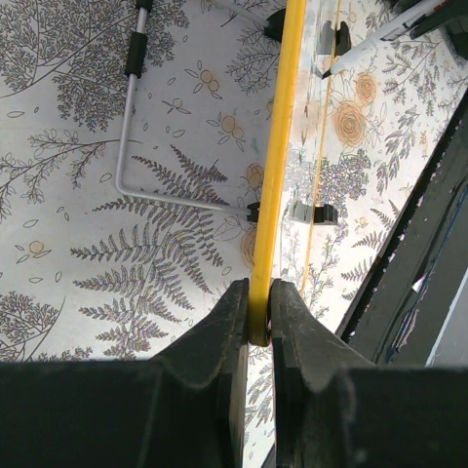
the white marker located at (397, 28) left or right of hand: Right.
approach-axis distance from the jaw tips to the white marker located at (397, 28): 15 cm.
